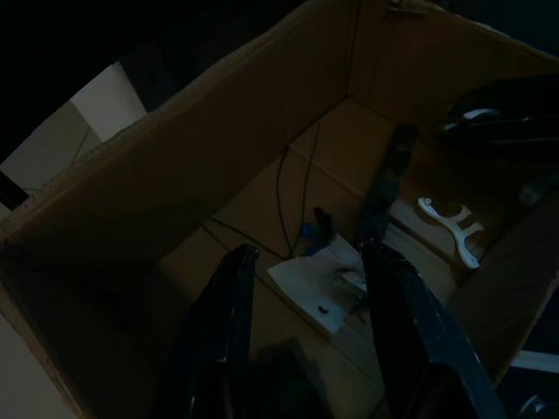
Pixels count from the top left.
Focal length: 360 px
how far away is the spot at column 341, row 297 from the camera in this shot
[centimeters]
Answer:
Roughly 35.2 cm.
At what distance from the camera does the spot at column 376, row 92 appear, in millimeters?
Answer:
That's 460 mm.
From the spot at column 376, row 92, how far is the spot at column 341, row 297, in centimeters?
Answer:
I get 26.7 cm.
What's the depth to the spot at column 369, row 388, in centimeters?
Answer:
Estimated at 32.0 cm.
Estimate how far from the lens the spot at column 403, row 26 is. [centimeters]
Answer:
The camera is 37.8 cm from the spot at column 403, row 26.
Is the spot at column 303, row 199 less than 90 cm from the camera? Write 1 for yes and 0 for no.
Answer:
1
